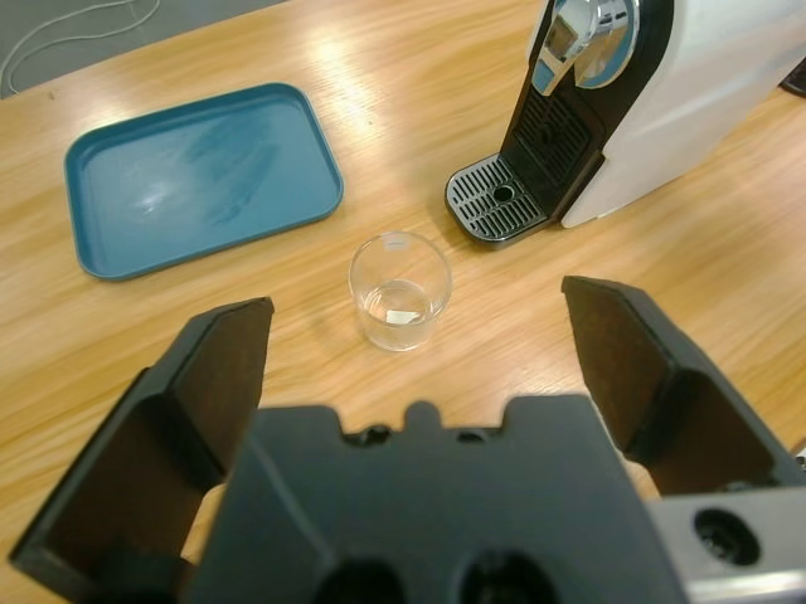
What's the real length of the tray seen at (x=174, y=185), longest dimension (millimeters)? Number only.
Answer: 241
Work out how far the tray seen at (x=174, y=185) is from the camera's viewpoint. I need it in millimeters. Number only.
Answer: 355
